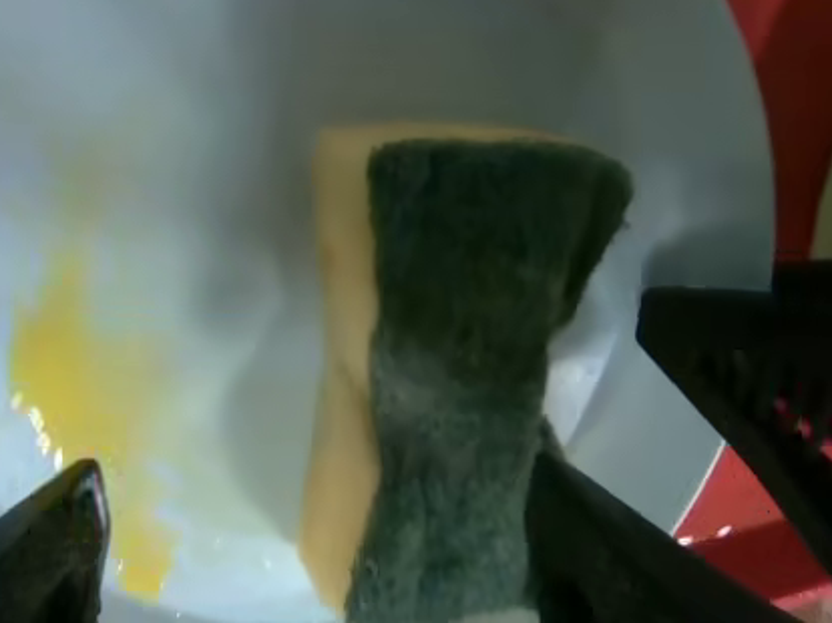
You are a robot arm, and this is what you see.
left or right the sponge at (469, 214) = right
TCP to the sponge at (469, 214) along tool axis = 0.9 inches
